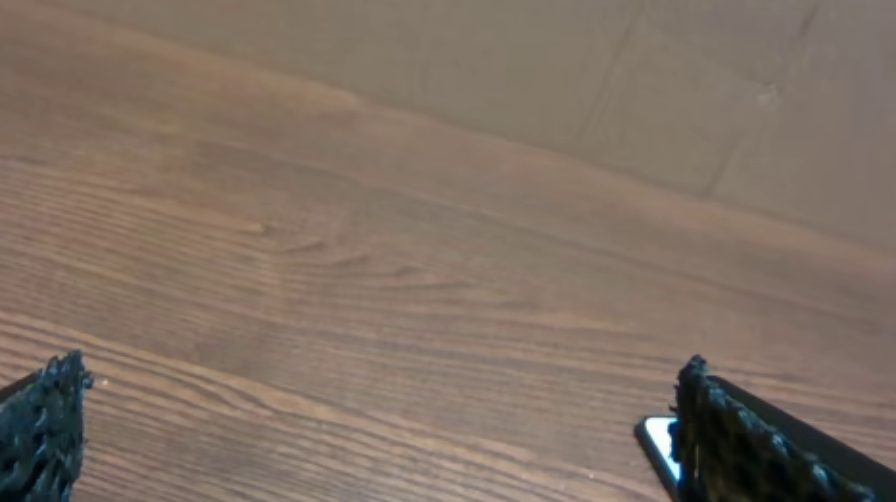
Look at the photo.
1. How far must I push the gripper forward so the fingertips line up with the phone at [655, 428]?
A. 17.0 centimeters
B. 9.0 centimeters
A. 17.0 centimeters
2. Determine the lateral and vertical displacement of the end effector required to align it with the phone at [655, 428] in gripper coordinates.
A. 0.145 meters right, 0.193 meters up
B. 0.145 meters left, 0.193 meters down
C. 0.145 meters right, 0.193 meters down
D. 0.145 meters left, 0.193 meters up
C. 0.145 meters right, 0.193 meters down
